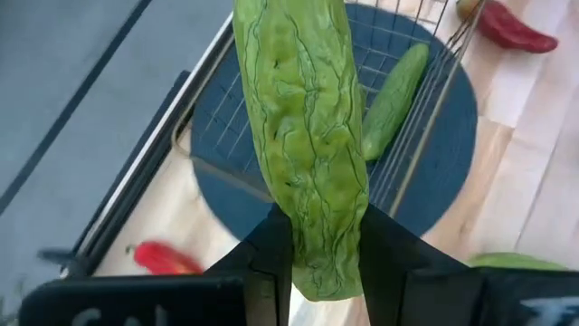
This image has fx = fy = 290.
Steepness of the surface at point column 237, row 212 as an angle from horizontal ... 0°
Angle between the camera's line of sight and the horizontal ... 70°
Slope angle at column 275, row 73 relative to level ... 25°
